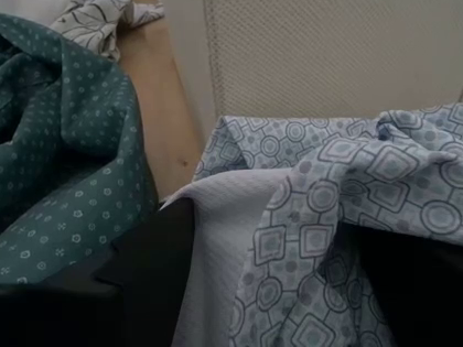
In the picture, would the pale blue patterned garment located at x=462, y=174 be moved right or left to get to the cloth located at x=19, y=180?
left

From where the camera sits, is the cloth located at x=19, y=180 farther or closer than the pale blue patterned garment located at x=462, y=174?
farther

